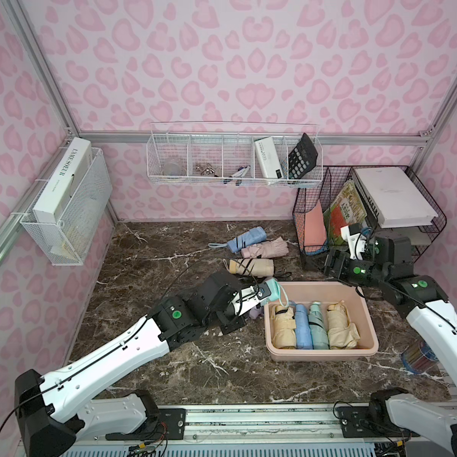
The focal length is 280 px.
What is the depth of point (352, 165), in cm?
107.7
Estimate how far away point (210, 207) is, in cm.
123.2
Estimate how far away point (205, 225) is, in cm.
121.9
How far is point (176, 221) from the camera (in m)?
1.24
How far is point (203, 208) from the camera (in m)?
1.23
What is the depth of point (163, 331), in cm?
47.0
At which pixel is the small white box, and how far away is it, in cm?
(267, 152), 92.9 cm
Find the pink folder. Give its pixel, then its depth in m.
(316, 230), 1.143 m
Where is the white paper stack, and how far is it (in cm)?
(396, 200), 95.2 cm
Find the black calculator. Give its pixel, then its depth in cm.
(301, 159), 93.4 cm
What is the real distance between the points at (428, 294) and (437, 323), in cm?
5.7
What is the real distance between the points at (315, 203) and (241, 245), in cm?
37.4
